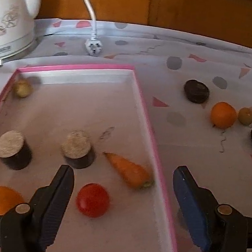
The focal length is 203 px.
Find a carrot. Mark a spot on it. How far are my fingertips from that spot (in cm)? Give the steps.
Where the fingertips would meet: at (121, 167), depth ~ 13.1 cm
Carrot: at (129, 170), depth ~ 18.3 cm
Forward = object depth - fingertip depth = 18.3 - 13.1 = 5.2 cm
Right of the fingertips ~ 0.7 cm
Down from the fingertips ~ 1.7 cm
Straight-line distance = sqrt(forward**2 + right**2 + down**2) = sqrt(5.2**2 + 0.7**2 + 1.7**2) = 5.5 cm
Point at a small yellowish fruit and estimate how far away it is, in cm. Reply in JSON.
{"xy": [22, 88], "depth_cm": 26.1}
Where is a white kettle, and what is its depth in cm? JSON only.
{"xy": [3, 24], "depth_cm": 30.5}
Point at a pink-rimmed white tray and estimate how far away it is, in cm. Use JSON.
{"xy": [143, 117], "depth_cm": 22.7}
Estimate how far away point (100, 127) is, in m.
0.241
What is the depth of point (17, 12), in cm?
31.5
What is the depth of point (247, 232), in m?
0.056
